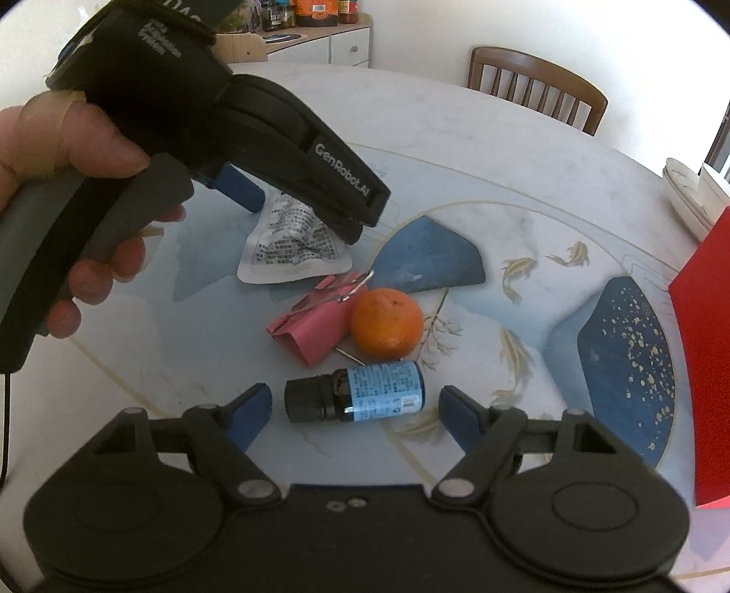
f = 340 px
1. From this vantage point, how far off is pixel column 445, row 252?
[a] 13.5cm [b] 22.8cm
b
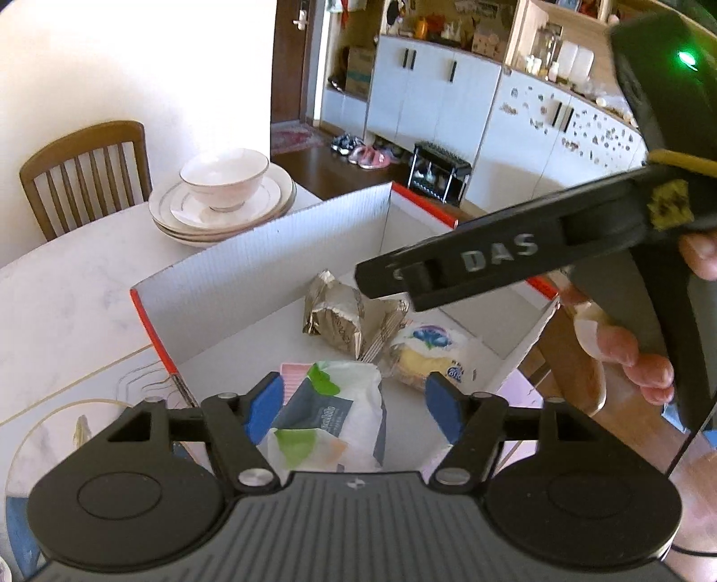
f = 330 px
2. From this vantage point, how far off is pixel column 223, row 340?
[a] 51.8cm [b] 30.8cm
b
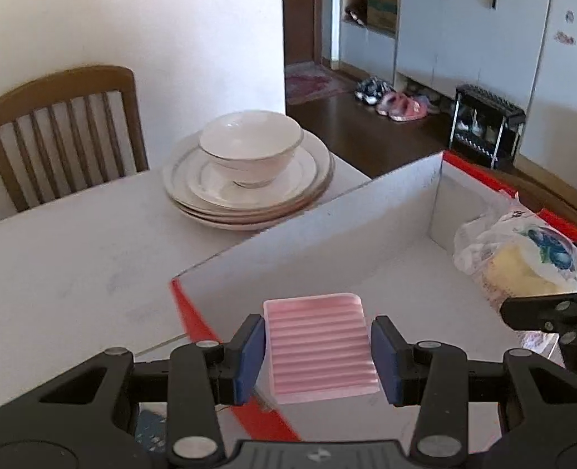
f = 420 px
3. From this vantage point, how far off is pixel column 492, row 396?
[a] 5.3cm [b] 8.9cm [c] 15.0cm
b
